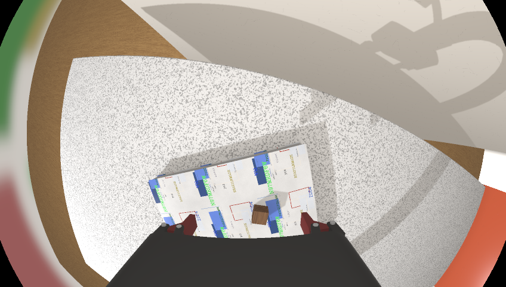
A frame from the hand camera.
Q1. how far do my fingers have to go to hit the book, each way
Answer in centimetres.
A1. 1.3 centimetres to the left, 0.3 centimetres up, 6.1 centimetres forward

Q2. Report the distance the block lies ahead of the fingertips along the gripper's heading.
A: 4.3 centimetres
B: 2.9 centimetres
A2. A

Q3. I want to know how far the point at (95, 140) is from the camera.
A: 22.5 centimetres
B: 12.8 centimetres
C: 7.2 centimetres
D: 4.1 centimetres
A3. A

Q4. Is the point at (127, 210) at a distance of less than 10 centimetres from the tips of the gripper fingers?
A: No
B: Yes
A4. A

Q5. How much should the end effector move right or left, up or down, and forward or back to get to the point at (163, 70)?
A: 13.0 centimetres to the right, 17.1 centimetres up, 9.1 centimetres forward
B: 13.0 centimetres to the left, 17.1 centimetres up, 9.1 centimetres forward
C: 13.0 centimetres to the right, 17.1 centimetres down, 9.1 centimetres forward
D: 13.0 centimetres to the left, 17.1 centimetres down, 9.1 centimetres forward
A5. B

